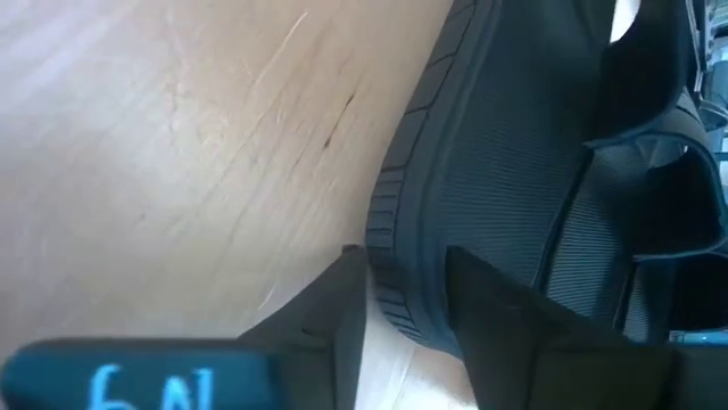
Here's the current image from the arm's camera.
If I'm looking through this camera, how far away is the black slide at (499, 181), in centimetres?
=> Approx. 14.2 centimetres.
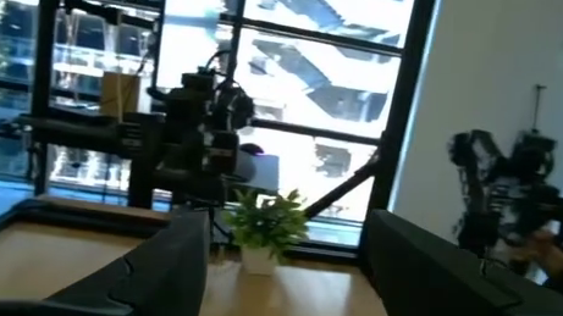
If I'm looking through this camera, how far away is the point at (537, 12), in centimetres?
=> Approx. 251.7 centimetres.
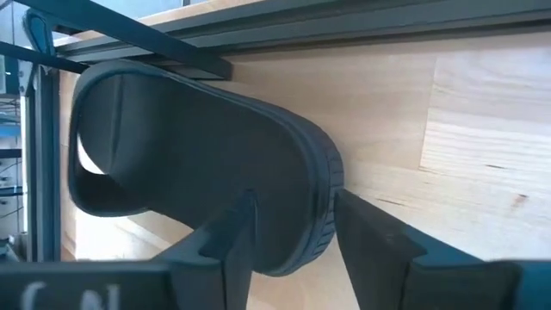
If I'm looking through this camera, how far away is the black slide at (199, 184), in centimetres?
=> Approx. 16.3 centimetres.
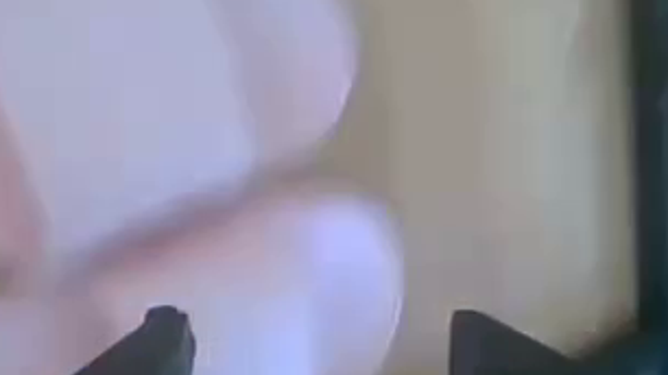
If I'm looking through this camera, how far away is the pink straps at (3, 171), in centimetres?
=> Approx. 22.0 centimetres.
